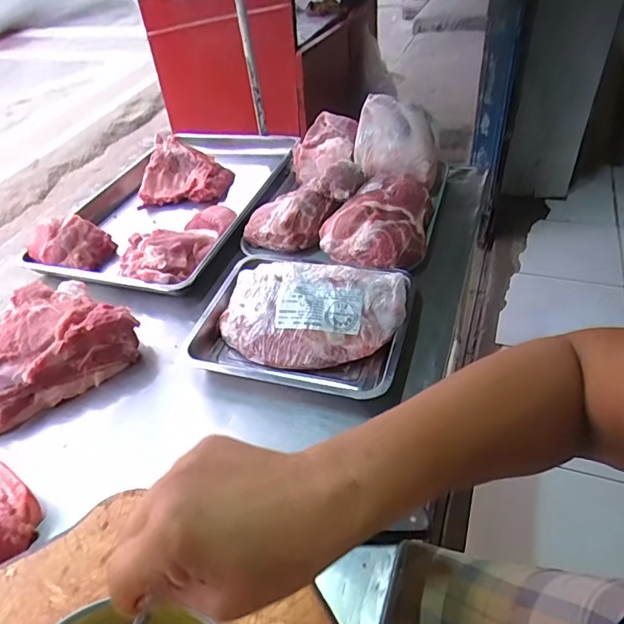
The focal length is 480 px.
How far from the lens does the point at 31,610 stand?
15.80 inches

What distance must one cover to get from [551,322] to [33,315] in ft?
5.427

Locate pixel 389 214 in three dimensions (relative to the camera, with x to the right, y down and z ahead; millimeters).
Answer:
(129, -163, 803)

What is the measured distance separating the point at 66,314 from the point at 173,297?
18.9 centimetres

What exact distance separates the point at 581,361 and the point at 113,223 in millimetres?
1025

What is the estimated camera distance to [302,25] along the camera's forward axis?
6.583ft

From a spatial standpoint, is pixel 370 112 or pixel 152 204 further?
pixel 152 204

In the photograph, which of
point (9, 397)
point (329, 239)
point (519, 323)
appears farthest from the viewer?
point (519, 323)

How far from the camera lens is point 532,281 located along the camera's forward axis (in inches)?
70.94

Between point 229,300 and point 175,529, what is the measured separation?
0.556 meters

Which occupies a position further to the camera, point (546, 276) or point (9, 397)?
point (546, 276)

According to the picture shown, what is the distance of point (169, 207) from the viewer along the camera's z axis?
1078 mm

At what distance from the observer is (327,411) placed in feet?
2.053

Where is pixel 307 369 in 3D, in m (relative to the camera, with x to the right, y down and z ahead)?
(-0.006, 0.080, 0.675)

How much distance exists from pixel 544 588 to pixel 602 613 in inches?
2.11

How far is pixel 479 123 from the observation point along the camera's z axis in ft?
5.971

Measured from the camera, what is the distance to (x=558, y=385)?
1.016 feet

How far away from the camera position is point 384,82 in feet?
6.670

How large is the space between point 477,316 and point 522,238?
19.59 inches

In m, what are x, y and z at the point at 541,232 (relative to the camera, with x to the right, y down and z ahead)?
(0.962, -0.332, 2.007)

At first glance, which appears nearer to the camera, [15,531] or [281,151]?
[15,531]

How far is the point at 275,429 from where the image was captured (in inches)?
25.60

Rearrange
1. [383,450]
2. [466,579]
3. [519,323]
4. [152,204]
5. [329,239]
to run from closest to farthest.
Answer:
1. [383,450]
2. [466,579]
3. [329,239]
4. [152,204]
5. [519,323]
